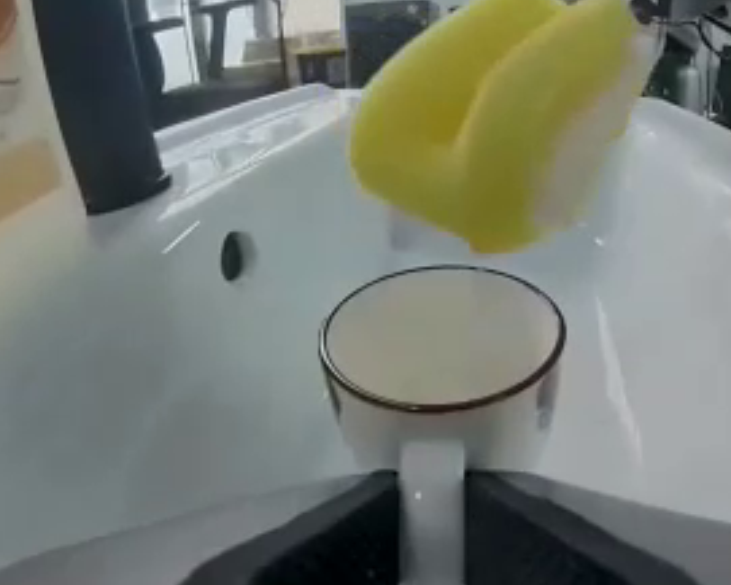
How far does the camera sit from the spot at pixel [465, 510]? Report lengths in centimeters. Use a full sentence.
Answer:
In this image, the depth of the spot at pixel [465, 510] is roughly 9.7 cm.
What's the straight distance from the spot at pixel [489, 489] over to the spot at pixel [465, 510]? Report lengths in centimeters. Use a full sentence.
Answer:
The 3D distance between the spot at pixel [489, 489] and the spot at pixel [465, 510] comes to 1.2 cm.
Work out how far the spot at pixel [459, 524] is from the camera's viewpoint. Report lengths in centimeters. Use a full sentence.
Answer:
Relative to the camera, the spot at pixel [459, 524] sits at a depth of 9.7 cm.
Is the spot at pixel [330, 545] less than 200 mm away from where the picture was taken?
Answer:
yes
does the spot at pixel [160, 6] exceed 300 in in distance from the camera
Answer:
no
